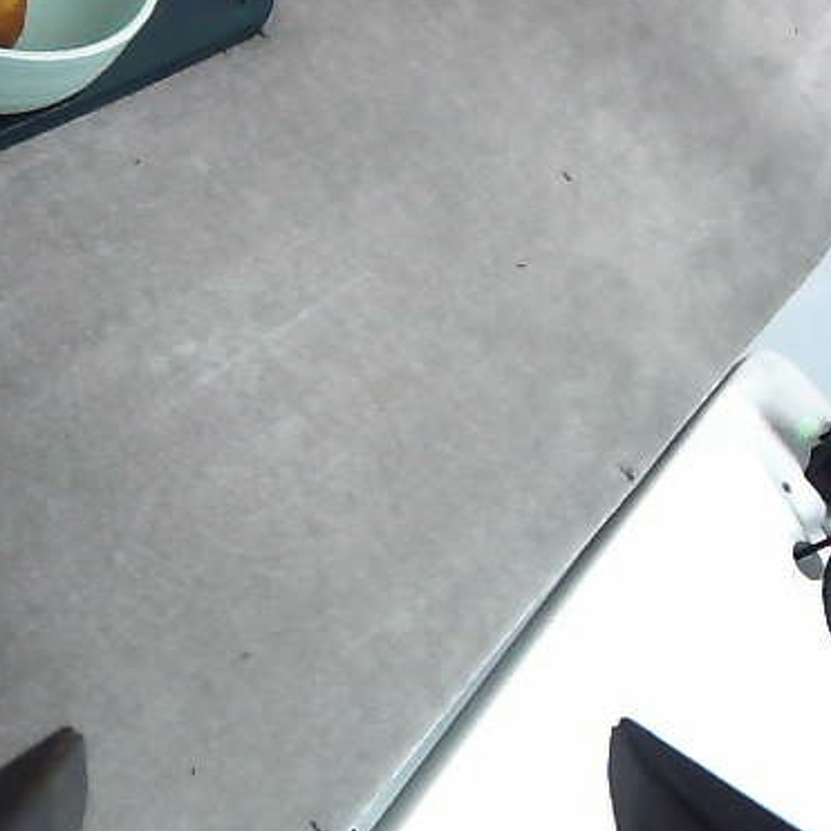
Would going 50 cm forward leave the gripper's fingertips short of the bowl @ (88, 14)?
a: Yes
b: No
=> b
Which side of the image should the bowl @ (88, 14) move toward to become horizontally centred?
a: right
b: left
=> a
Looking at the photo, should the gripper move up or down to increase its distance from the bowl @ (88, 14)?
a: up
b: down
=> b
